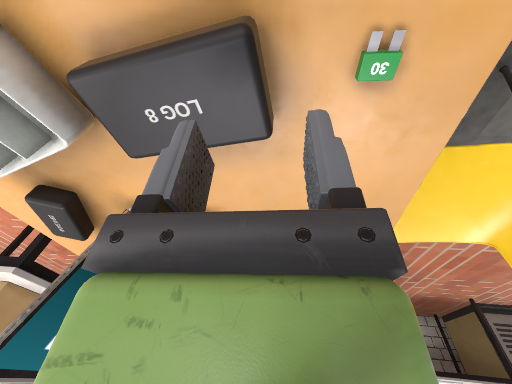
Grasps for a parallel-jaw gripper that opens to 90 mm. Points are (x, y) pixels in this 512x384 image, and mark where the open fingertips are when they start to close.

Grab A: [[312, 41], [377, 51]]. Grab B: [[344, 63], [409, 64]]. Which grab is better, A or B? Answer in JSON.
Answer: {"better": "B", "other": "finger_hits_object"}

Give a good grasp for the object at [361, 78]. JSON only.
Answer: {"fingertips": [[346, 55], [413, 56]]}

